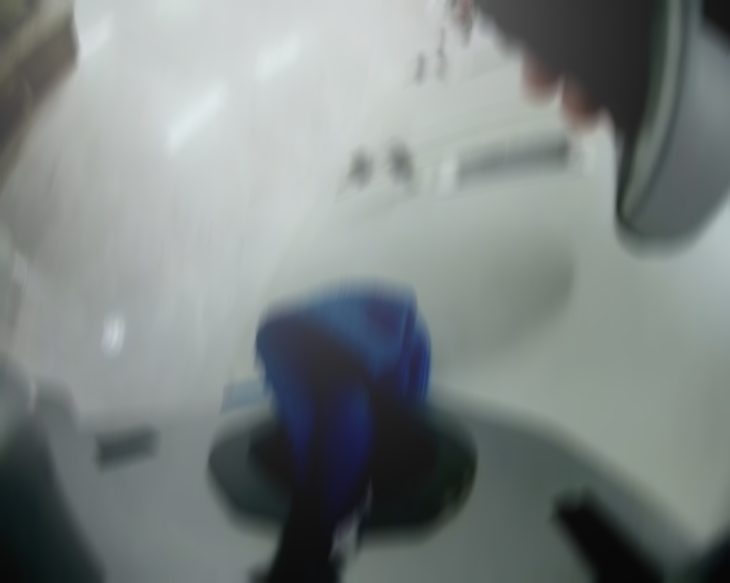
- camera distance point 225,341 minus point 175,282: 1.7 in
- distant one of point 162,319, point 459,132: point 162,319
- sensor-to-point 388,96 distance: 14.5 in
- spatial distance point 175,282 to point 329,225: 8.4 in
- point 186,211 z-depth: 7.9 in
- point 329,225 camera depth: 9.1 in
